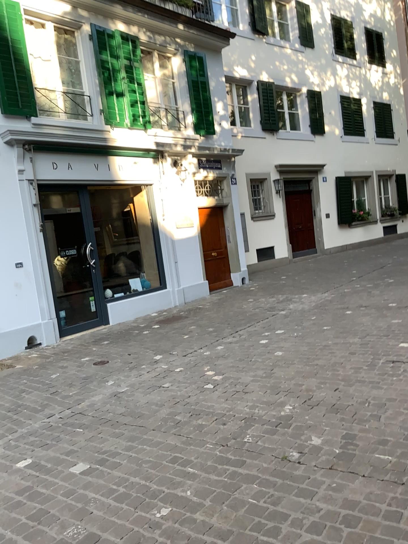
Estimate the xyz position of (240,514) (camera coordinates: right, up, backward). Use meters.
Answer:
(0.18, -1.20, -2.19)

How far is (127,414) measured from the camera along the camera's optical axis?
380cm

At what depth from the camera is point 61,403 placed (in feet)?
14.1

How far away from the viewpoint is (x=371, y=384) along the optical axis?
363cm

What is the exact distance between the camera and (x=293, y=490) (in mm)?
2330

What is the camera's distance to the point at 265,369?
14.7 feet

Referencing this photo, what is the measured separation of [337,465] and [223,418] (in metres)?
1.07

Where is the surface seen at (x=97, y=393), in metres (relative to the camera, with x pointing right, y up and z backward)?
(-1.04, -1.26, -4.49)

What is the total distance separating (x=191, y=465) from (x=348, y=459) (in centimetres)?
92

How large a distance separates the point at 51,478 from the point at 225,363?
243cm

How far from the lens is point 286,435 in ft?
9.71

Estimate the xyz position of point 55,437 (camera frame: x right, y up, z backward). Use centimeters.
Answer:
(-114, -133, -351)

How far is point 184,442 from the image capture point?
309cm

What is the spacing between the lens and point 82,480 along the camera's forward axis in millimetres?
2768

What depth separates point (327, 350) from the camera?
4.81 metres
